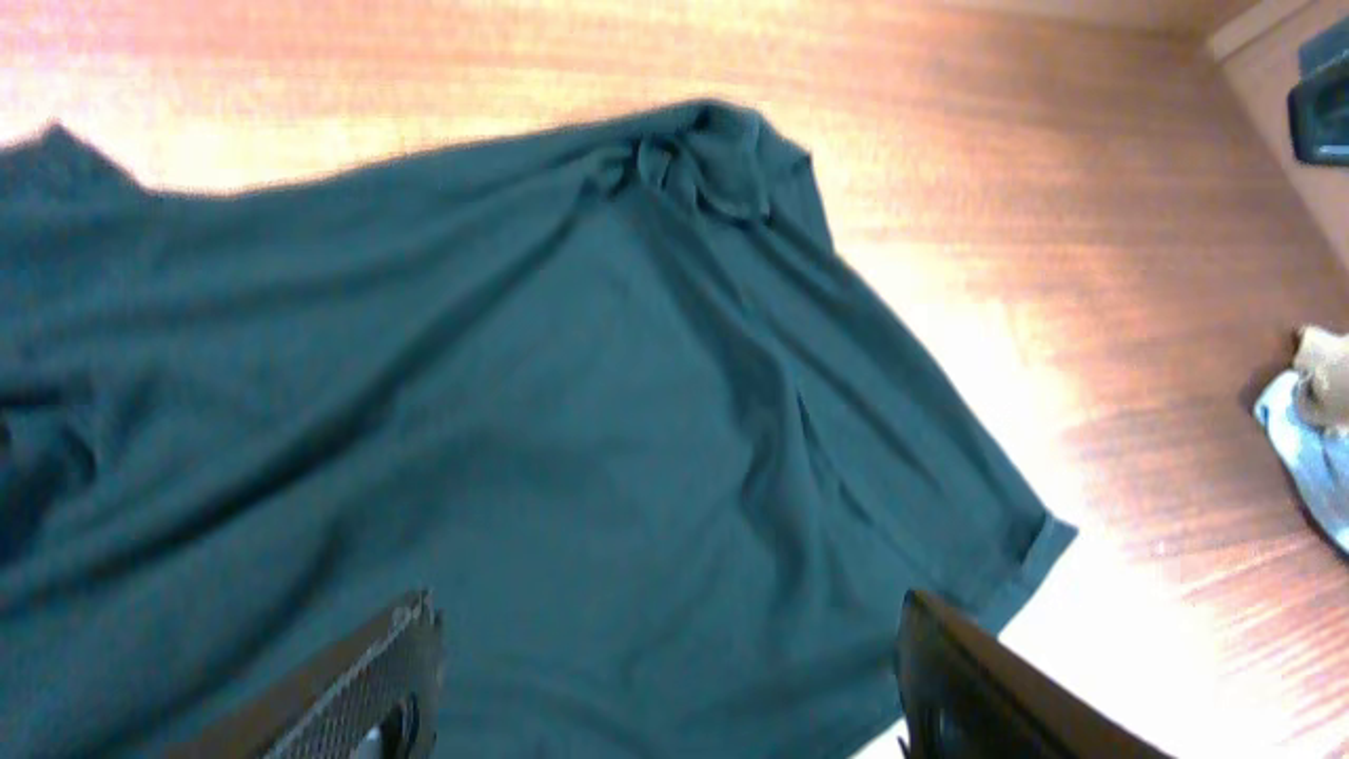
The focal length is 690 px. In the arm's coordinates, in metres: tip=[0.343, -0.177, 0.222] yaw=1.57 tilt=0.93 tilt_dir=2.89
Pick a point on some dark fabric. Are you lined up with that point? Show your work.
Dark fabric: pixel (509, 372)
Where the gripper would land if lowered vertically: (497, 667)
Offset right in the image ≈ -0.010 m
Offset up in the image ≈ 0.140 m
Image right, in the arm's axes = (cos(yaw), sin(yaw)) = (cos(1.57), sin(1.57)) = (0.001, 1.000)
Image up, in the arm's axes = (-sin(yaw), cos(yaw)) = (-1.000, 0.001)
Move = offset right × image right + offset up × image up = -0.010 × (0.001, 1.000) + 0.140 × (-1.000, 0.001) = (-0.140, -0.010) m
New position = tip + move = (0.343, -0.177) + (-0.140, -0.010) = (0.203, -0.187) m
Length of the move = √((-0.140)² + (-0.010)²) = 0.140 m
Lined up (within 0.02 m)? 0.140 ≥ 0.02, so no
